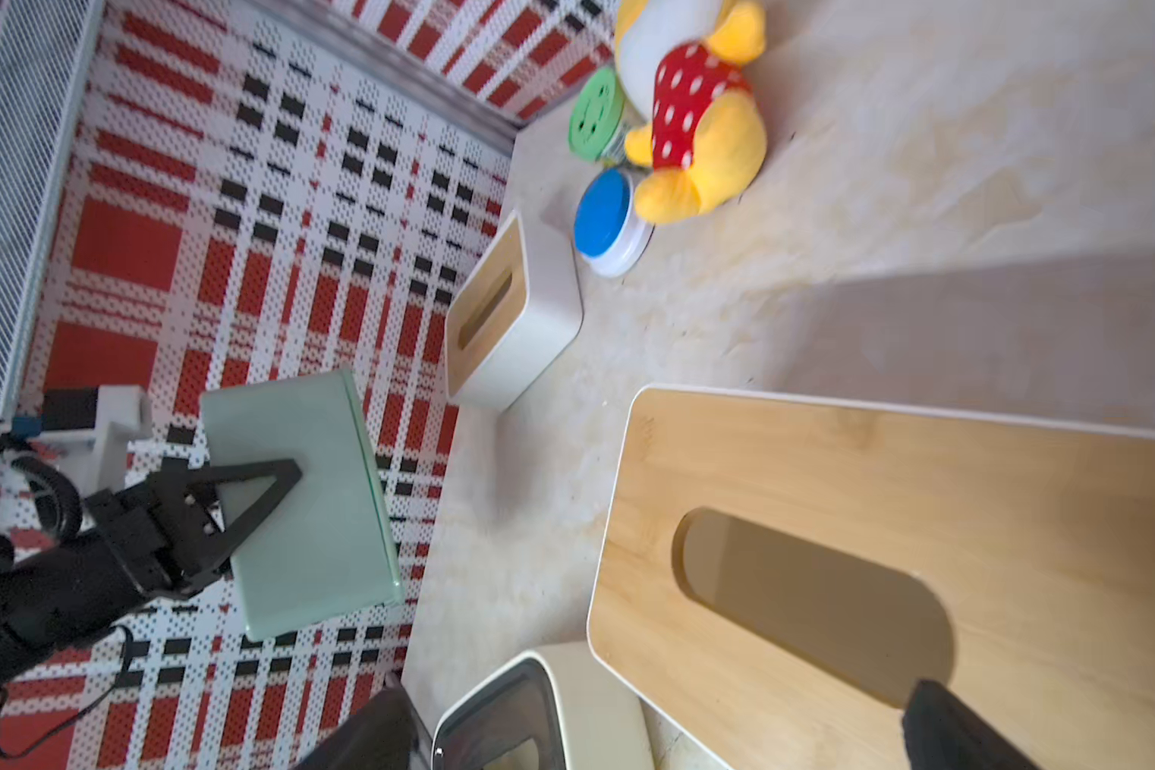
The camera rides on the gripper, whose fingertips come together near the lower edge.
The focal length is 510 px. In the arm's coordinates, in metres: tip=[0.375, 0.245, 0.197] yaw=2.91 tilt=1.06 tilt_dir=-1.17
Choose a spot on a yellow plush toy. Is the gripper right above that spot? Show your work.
Yellow plush toy: at (690, 32)
Spot straight below the gripper: (871, 683)
Gap right in the image ≈ -0.082 m
Gap up in the image ≈ 0.360 m
Image right, in the arm's axes = (cos(yaw), sin(yaw)) = (cos(2.91), sin(2.91)) = (-0.973, 0.230)
Image up, in the arm's axes = (-sin(yaw), cos(yaw)) = (-0.230, -0.973)
Move = gap right × image right + gap up × image up = -0.082 × (-0.973, 0.230) + 0.360 × (-0.230, -0.973) = (-0.003, -0.369) m
Target = tip + move = (0.375, 0.245) + (-0.003, -0.369) = (0.372, -0.124) m
Length of the move = √((-0.003)² + (-0.369)²) = 0.369 m
Lined up (within 0.02 m)? 0.369 ≥ 0.02, so no
